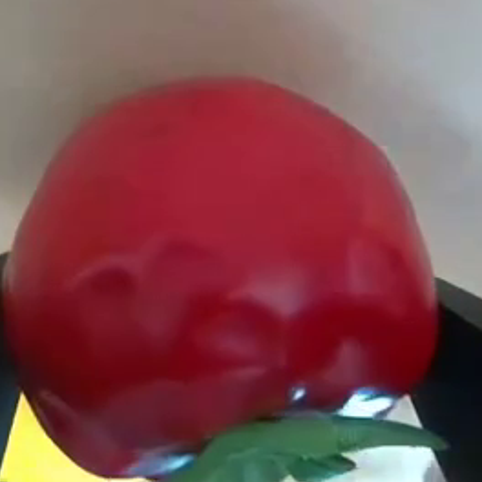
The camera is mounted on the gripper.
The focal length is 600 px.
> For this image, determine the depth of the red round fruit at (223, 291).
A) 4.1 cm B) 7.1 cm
B
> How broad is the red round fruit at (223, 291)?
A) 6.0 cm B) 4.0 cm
A
